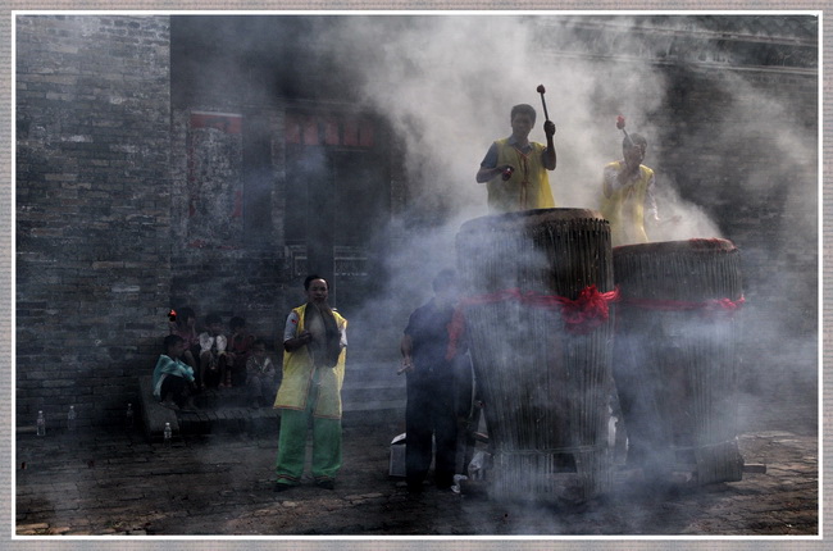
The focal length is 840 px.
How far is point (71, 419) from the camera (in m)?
8.375
